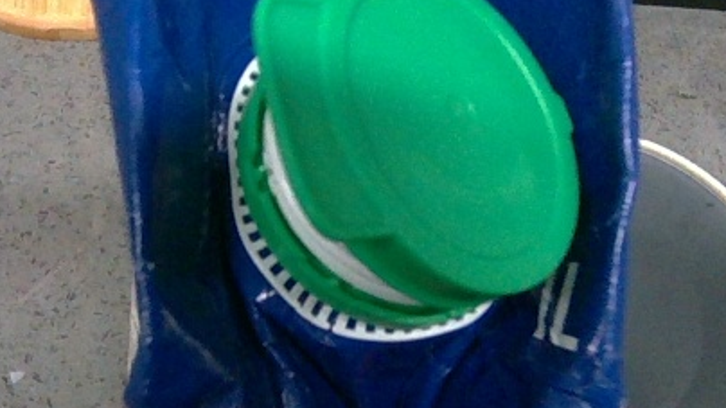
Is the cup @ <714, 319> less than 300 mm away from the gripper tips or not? Yes
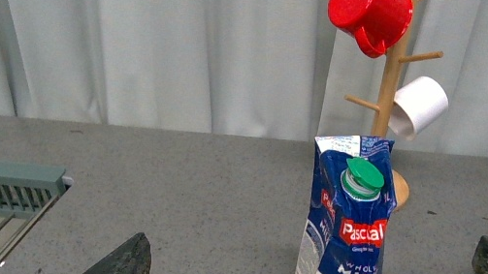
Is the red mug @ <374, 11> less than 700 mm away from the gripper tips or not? Yes
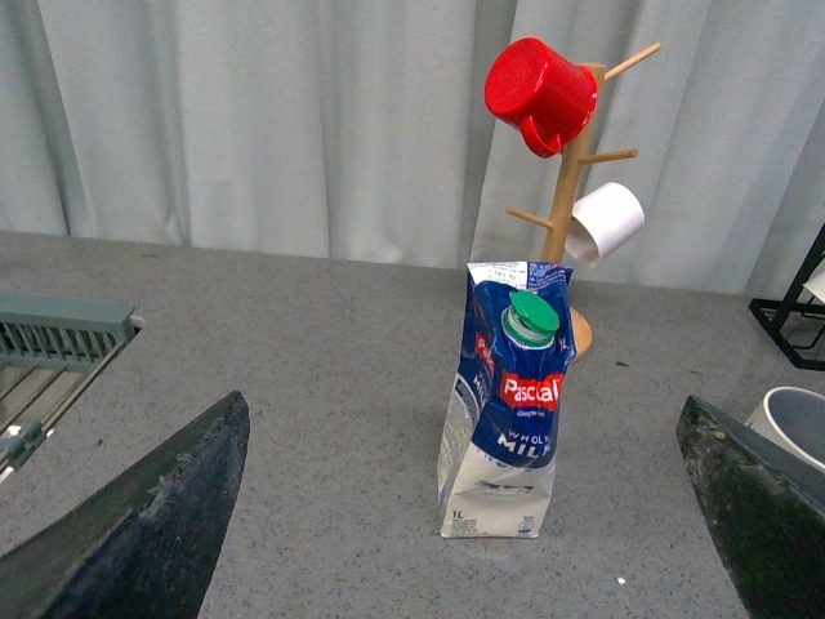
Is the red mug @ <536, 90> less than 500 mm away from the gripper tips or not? Yes
